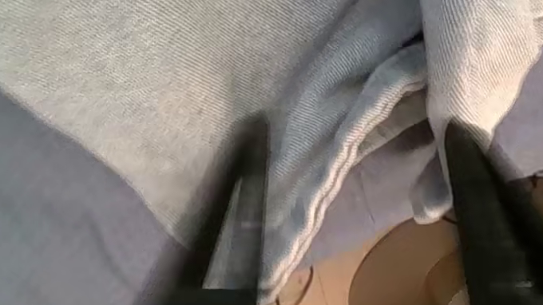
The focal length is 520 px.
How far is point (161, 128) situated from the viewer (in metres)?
0.172

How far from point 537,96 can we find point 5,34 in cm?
24.3

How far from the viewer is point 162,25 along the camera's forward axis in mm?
154

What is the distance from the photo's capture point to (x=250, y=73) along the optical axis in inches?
6.75

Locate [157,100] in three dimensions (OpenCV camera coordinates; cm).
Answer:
(-3.6, -1.7, 16.6)

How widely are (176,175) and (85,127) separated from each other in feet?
0.110

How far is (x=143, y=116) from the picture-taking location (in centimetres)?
16.8

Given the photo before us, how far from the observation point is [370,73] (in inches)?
6.87

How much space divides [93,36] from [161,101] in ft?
0.094

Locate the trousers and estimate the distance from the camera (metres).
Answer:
(120,1), 0.147 metres

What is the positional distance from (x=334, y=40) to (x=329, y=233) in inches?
4.68

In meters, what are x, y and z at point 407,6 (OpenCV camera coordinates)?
(0.046, -0.049, 0.168)

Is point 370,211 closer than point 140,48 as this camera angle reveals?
No

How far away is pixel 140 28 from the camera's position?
0.500ft

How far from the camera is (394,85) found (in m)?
0.166

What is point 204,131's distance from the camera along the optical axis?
0.175m
